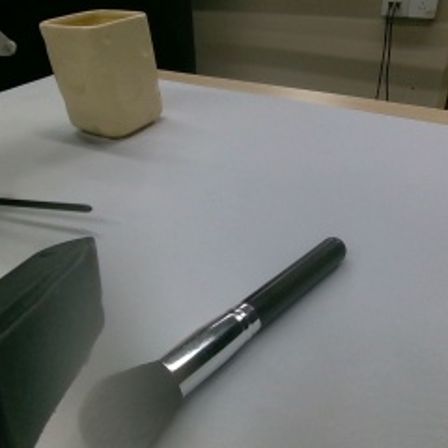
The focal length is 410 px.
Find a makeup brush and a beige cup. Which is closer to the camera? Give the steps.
Makeup brush: pixel (133, 402), depth: about 17.1 cm
Beige cup: pixel (98, 42), depth: about 35.9 cm
Compare the depths: 17.1 < 35.9
Answer: makeup brush
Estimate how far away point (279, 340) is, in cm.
20.5
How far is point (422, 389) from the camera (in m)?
0.179
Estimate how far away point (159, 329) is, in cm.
21.4
